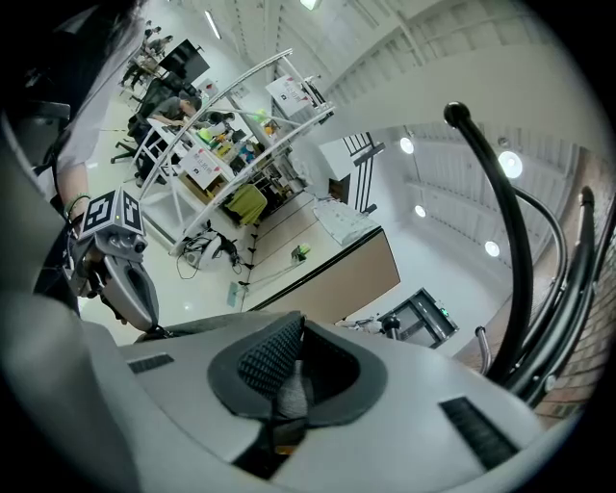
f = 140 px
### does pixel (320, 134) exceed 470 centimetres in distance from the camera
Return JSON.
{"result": false}

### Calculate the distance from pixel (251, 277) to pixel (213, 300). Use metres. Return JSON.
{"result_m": 0.770}

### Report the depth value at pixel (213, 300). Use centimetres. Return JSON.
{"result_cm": 133.7}

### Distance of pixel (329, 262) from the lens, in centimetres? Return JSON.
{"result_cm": 130.5}

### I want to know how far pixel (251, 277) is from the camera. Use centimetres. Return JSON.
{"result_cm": 207.9}

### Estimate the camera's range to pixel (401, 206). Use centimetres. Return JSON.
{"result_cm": 498.9}

